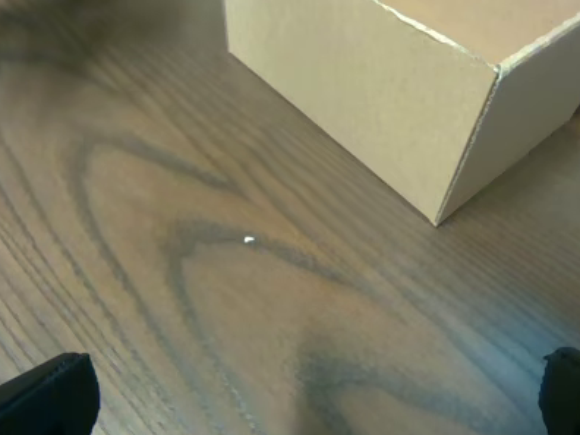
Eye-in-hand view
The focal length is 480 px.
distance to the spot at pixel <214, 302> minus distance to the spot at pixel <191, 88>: -88mm
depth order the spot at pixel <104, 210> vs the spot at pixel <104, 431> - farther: The spot at pixel <104, 210>
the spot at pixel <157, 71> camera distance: 323mm
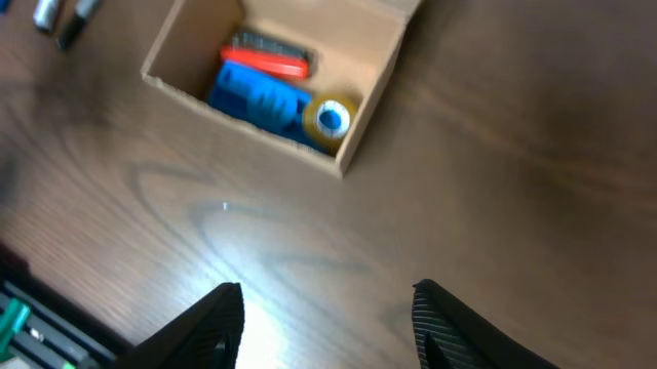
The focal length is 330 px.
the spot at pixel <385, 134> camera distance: 365mm
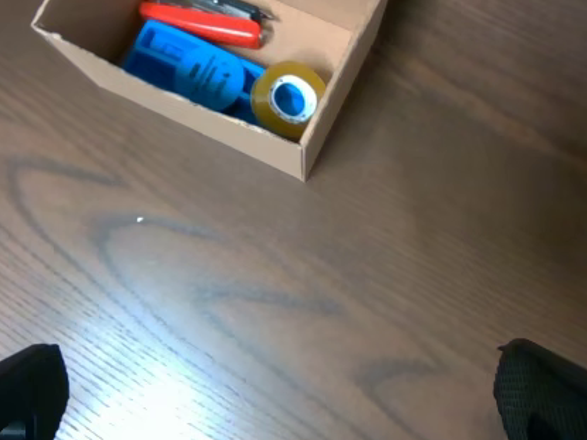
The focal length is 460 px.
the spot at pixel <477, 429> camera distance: 339mm
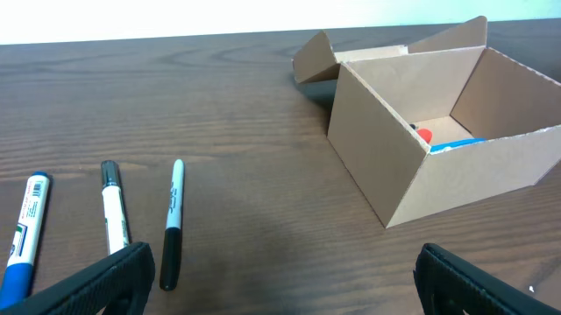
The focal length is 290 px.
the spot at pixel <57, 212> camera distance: 260mm
